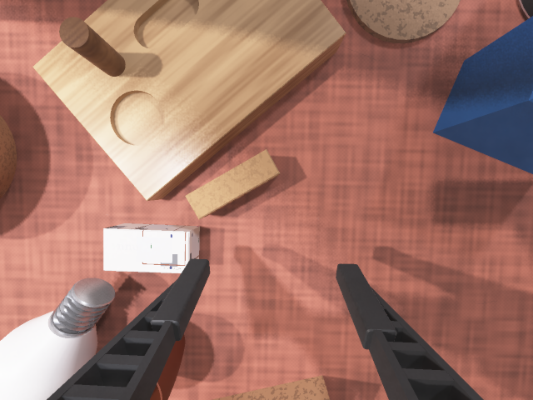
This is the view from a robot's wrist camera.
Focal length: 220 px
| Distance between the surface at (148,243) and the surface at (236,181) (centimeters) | 7.3 |
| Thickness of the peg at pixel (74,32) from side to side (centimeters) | 1.6 |
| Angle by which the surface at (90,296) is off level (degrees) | 90 |
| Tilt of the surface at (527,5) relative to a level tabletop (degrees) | 88 |
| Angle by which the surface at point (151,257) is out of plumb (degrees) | 90 |
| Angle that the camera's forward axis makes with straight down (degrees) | 3 |
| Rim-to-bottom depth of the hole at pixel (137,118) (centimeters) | 0.3 |
